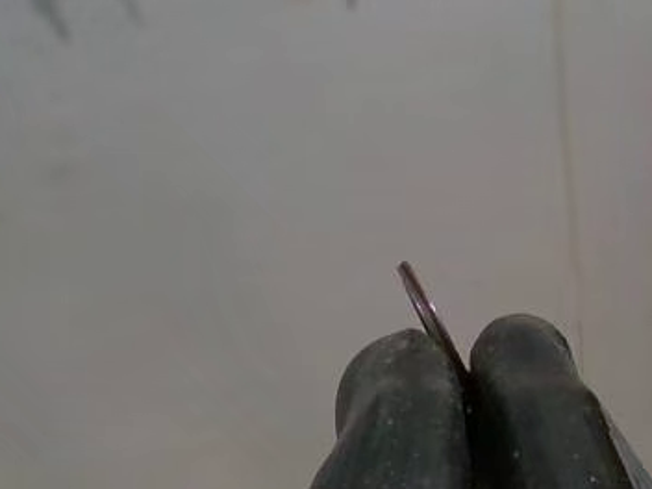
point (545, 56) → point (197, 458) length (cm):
58
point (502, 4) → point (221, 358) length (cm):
46
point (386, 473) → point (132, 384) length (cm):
81
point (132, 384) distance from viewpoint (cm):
84
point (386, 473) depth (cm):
6
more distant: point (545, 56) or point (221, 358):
point (221, 358)
